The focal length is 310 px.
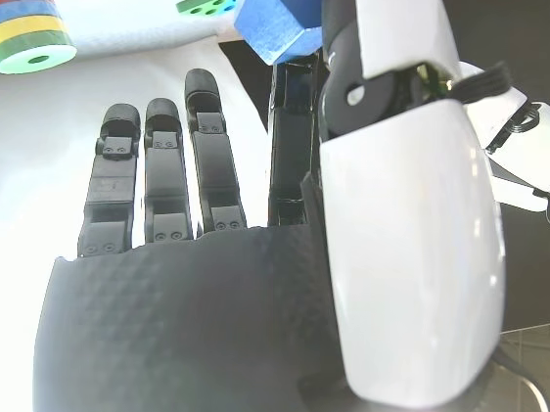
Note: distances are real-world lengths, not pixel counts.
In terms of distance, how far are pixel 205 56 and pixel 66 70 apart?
195 millimetres

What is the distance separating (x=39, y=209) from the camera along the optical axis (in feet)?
0.958

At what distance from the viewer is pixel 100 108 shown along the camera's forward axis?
0.351 metres

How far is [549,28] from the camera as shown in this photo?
0.542m

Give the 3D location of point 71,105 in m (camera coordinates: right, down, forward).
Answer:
(-0.214, -0.107, 0.334)

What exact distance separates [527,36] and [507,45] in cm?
3.9

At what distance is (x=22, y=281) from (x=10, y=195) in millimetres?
78

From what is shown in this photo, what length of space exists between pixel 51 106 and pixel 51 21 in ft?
0.524

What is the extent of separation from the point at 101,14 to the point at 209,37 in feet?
0.811

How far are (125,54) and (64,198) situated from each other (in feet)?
0.664

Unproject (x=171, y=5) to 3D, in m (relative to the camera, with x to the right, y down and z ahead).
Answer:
(-0.105, -0.204, 0.320)

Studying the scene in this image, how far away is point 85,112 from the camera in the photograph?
341 millimetres

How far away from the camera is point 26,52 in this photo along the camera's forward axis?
0.185 meters

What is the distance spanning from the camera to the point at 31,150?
300 millimetres

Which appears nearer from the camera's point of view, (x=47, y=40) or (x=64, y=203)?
(x=47, y=40)

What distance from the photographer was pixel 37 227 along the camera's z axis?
28.9cm

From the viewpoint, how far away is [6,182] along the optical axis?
0.281 metres

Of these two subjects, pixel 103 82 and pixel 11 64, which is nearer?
pixel 11 64

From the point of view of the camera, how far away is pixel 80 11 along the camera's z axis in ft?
0.830

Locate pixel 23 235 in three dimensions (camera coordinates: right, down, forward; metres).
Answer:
(-0.227, 0.026, 0.282)
